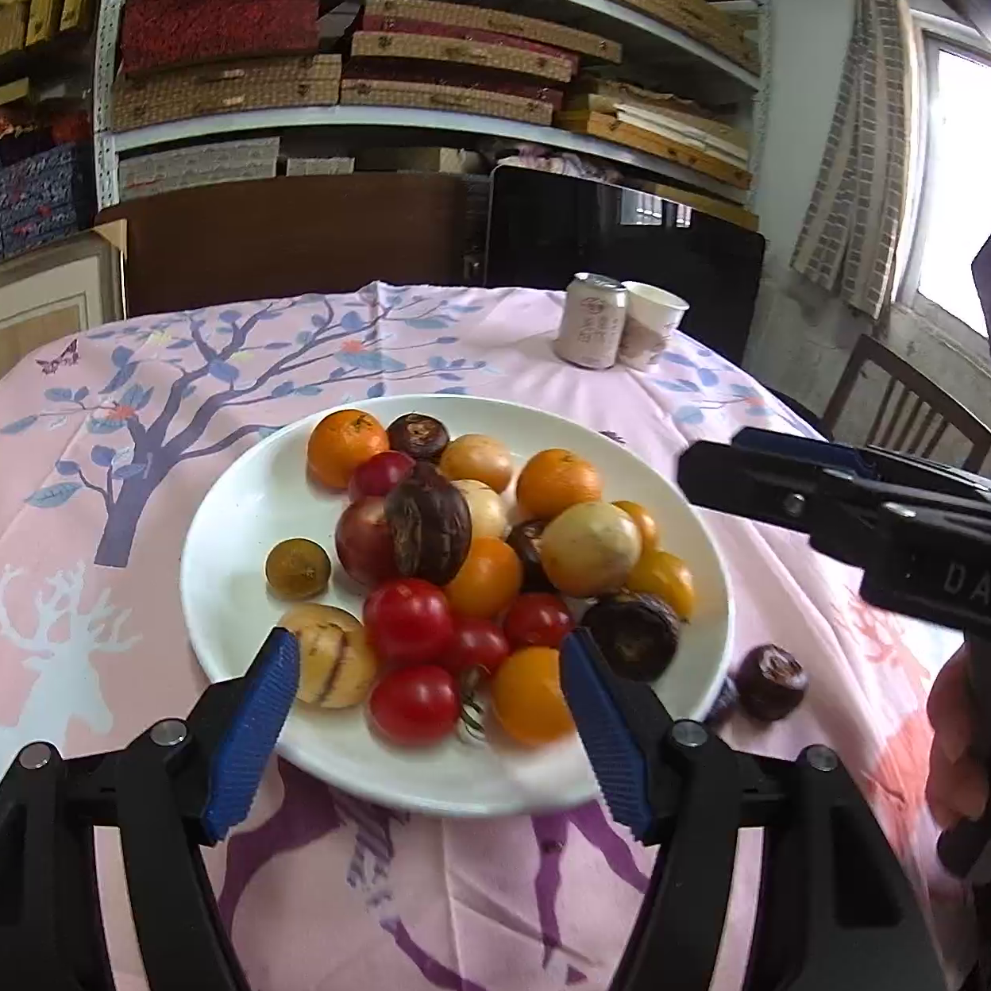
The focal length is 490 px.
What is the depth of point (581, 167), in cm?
106.4
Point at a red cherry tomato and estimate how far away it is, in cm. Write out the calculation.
Location: (406, 614)
Edges: (364, 621), (453, 621)
Apparent size = 453 - 364 = 89 px
True size ~ 3.0 cm
Depth = focal length * true size / apparent size = 490 * 3.0 / 89 = 16.5 cm
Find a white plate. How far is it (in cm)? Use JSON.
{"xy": [260, 503], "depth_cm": 24.6}
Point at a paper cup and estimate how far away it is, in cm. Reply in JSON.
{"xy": [657, 309], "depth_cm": 42.3}
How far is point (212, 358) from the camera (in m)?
0.42
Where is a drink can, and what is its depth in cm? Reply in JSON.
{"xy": [591, 327], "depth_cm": 43.6}
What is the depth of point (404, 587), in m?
0.17
